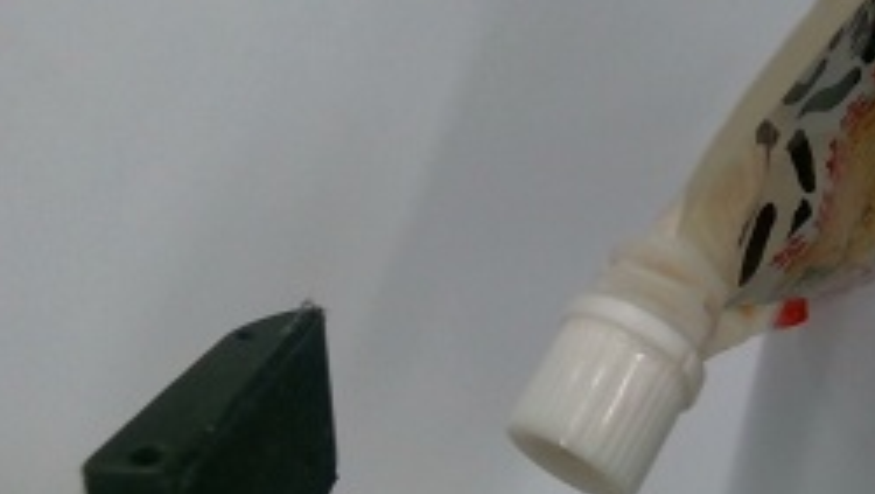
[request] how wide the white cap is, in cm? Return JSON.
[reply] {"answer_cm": 1.6}
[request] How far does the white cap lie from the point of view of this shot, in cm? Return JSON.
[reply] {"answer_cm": 8.4}
